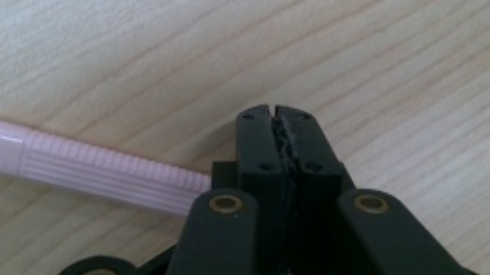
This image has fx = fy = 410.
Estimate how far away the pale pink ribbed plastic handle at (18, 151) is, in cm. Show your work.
Physical size ≈ 1.1 cm
Edges: (13, 172), (24, 128)
Apparent size = sqrt((24 - 13)^2 + (172 - 128)^2) = 45 px
Depth = focal length * physical size / apparent size = 410 * 1.1 / 45 = 10.0 cm
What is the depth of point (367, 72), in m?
0.12
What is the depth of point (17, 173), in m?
0.10
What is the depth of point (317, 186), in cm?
7.8
